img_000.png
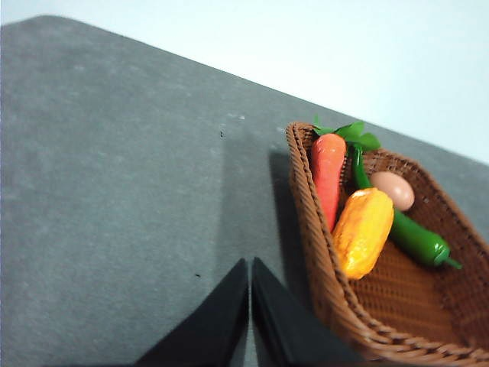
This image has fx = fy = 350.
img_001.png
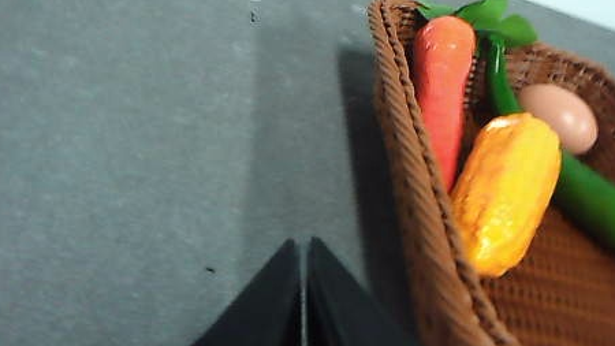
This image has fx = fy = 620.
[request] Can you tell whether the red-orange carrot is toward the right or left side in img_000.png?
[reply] right
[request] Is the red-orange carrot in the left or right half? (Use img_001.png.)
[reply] right
